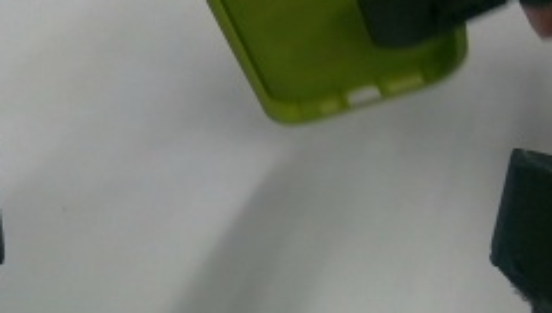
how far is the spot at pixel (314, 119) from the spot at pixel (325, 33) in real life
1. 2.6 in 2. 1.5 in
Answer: 2
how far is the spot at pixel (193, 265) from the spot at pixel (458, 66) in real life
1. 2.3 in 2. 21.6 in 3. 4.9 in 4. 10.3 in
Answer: 3
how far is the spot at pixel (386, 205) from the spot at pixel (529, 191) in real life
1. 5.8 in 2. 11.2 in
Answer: 1
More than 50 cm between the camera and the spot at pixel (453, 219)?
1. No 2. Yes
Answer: 1
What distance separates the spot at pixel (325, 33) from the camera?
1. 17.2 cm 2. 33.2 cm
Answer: 1
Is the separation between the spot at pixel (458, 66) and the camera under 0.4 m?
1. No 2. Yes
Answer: 2
